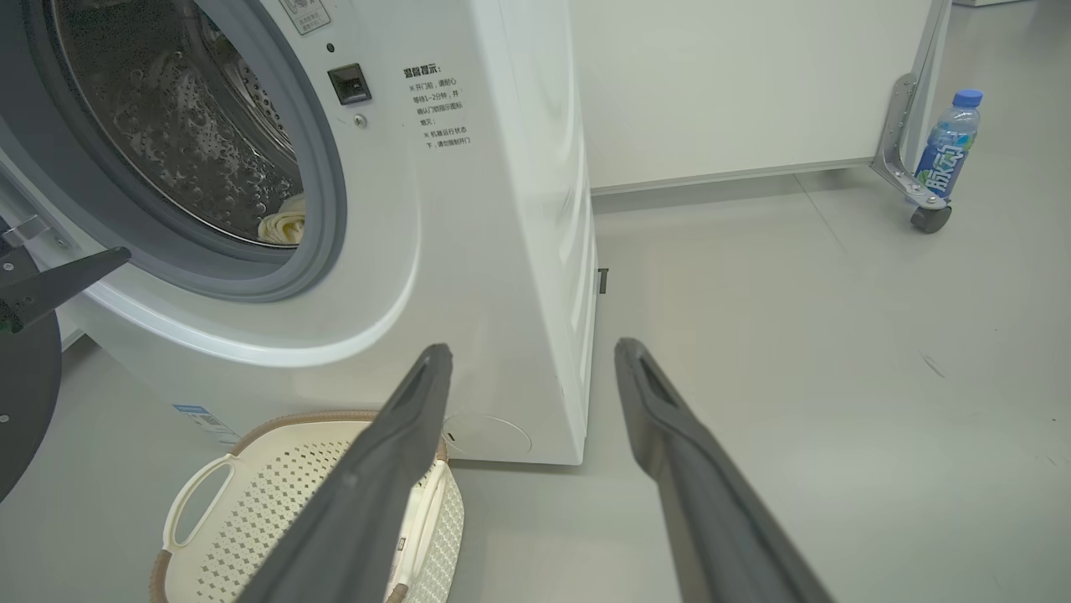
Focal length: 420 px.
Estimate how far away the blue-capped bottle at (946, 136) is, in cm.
70.0
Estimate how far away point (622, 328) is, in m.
0.69
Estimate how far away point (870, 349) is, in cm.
57.6
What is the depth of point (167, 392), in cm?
55.2
